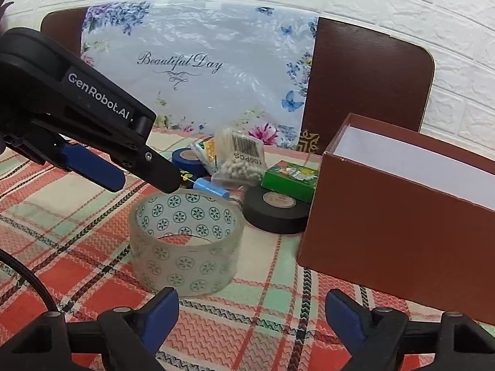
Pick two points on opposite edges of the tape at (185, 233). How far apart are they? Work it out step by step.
Physical size ~ 7.7 cm
Edge pixels: (131, 234), (238, 252)
Apparent size = sqrt((238 - 131)**2 + (252 - 234)**2) = 109 px
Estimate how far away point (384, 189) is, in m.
0.21
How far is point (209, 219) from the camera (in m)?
0.26
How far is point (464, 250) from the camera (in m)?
0.21
